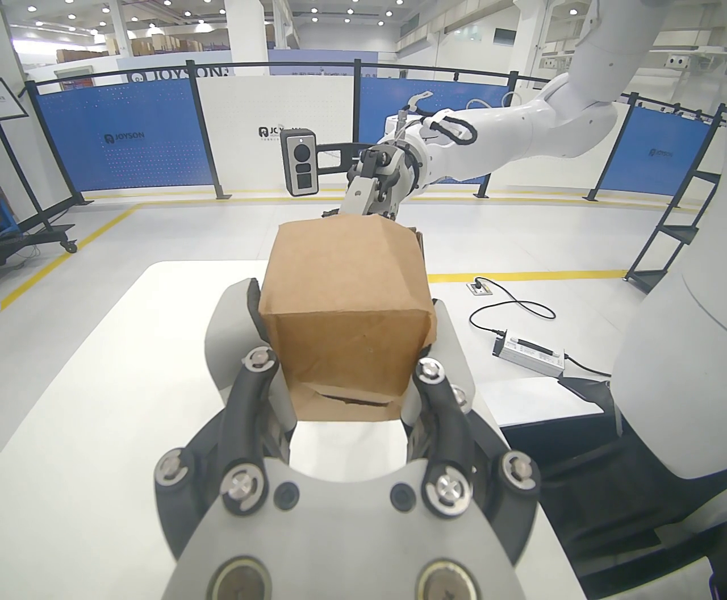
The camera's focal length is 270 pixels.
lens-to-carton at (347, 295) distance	10.2 cm
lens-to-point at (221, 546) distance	4.8 cm
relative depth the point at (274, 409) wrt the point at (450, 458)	2.4 cm
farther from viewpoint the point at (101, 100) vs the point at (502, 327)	the point at (101, 100)
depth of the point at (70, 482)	25.6 cm
